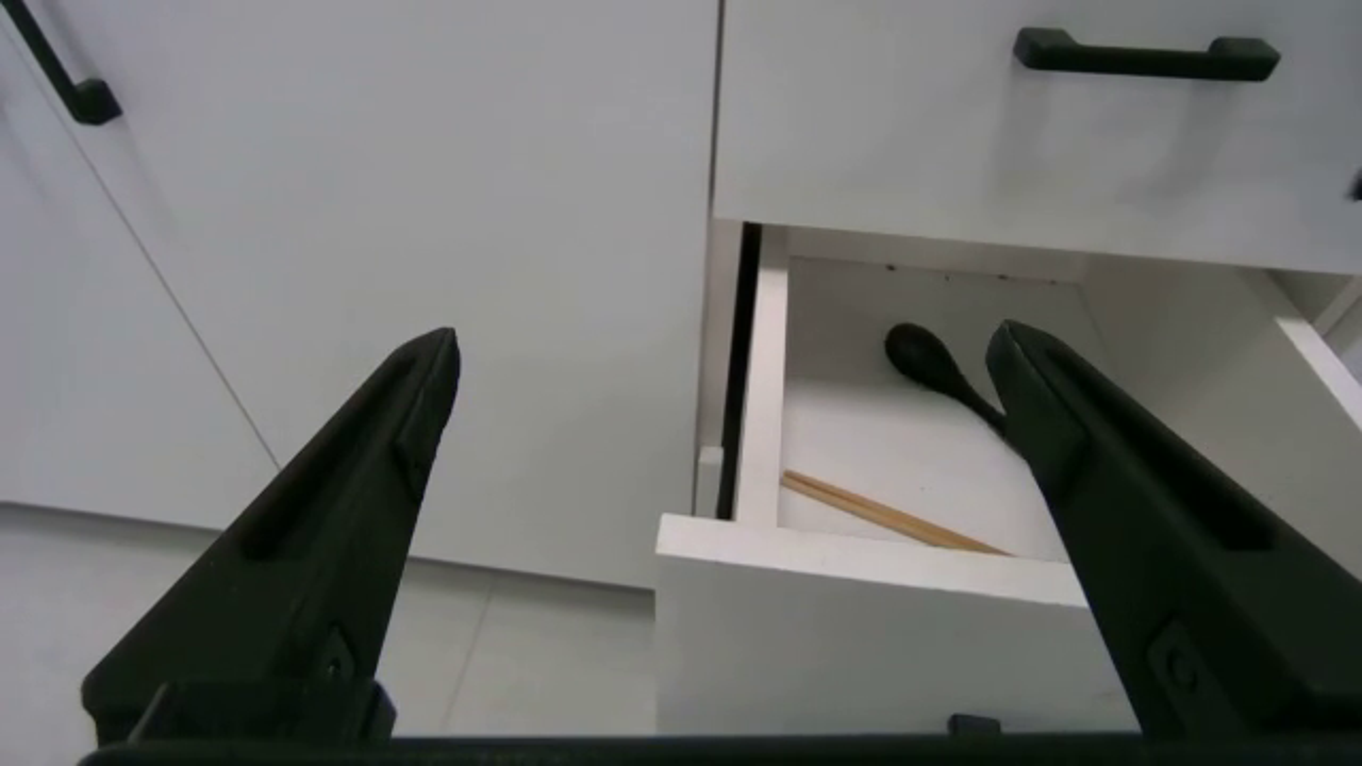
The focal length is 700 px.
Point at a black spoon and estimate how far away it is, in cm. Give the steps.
Position in the image: (950, 373)
Opposite edges: (892, 328), (998, 434)
Apparent span = sqrt((998 - 892)^2 + (434 - 328)^2) = 150 px
Physical span: about 11.5 cm
Depth = focal length * physical span / apparent span = 700 * 11.5 / 150 = 53.7 cm
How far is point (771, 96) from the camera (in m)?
0.356
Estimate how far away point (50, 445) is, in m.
0.653
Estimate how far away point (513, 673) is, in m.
0.694
